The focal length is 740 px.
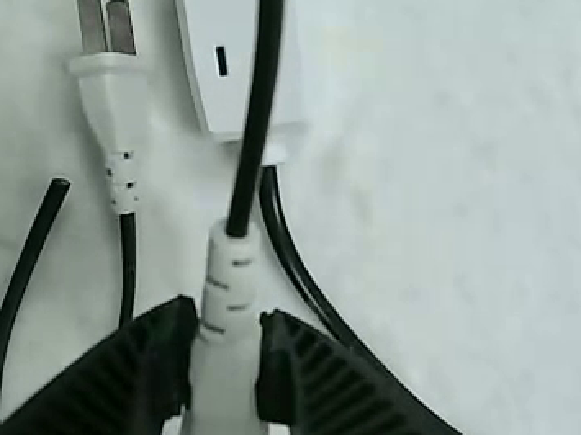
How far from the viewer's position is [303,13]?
185 mm

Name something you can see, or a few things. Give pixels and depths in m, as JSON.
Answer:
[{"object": "loose white plug", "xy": [108, 72], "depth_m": 0.171}, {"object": "white outlet socket", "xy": [238, 30], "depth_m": 0.167}, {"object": "white two-prong plug", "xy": [221, 408], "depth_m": 0.127}]

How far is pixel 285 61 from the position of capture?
6.61 inches

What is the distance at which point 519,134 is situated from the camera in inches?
7.26

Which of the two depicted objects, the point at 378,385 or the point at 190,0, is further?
the point at 190,0

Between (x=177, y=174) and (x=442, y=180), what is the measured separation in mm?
67

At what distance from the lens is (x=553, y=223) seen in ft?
0.612

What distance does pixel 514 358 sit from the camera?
0.192 metres

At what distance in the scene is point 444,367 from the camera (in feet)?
0.636

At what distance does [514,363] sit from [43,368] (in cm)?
12.6

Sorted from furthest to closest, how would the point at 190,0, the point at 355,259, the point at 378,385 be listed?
the point at 355,259
the point at 190,0
the point at 378,385

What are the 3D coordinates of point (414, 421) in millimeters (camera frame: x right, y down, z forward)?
(17, 28, 104)

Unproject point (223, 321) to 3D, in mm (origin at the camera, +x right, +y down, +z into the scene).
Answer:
(-11, 17, 123)

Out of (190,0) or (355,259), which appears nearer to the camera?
(190,0)

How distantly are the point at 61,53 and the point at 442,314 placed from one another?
0.119m

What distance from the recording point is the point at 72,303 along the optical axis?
0.658ft

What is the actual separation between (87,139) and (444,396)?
11.5cm

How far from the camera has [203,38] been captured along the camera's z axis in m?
0.167
